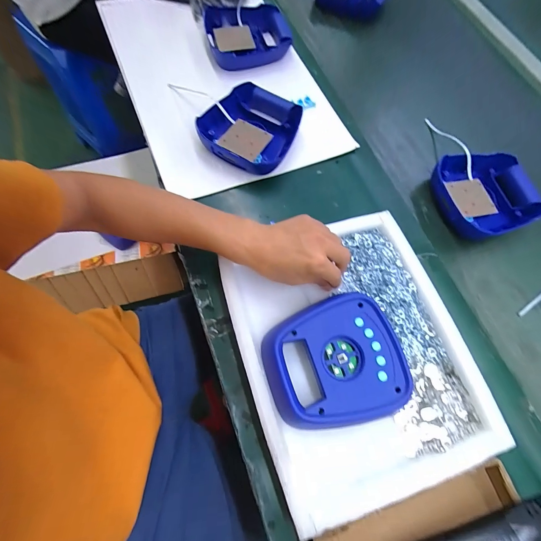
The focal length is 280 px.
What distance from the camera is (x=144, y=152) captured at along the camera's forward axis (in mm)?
1011

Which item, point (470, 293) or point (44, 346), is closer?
point (44, 346)

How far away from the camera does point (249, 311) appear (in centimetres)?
41.8

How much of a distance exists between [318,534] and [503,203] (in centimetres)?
61.3

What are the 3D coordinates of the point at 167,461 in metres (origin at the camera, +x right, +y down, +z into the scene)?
(-0.175, 0.325, 0.480)

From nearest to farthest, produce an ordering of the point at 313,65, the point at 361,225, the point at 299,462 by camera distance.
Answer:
the point at 299,462
the point at 361,225
the point at 313,65

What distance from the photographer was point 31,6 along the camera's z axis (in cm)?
75.9

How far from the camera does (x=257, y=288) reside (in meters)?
0.429

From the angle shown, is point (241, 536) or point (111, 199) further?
point (241, 536)

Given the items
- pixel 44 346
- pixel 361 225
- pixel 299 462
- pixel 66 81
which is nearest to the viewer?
pixel 44 346

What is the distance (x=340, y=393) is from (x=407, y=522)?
0.179 meters

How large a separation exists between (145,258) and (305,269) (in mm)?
673

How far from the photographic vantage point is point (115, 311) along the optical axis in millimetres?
523

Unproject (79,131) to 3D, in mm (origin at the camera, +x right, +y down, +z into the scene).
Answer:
(-843, -616, 1246)

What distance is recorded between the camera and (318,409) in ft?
1.102

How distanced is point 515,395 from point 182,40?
96.9cm

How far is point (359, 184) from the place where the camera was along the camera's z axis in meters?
0.539

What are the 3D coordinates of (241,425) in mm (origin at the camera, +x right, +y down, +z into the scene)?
(-39, 206, 376)

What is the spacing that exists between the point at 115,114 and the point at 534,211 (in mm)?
1349

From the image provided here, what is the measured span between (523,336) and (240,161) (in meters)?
0.545

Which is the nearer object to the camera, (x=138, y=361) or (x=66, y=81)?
(x=138, y=361)

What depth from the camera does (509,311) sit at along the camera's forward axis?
46.5 centimetres

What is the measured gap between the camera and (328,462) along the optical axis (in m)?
0.354
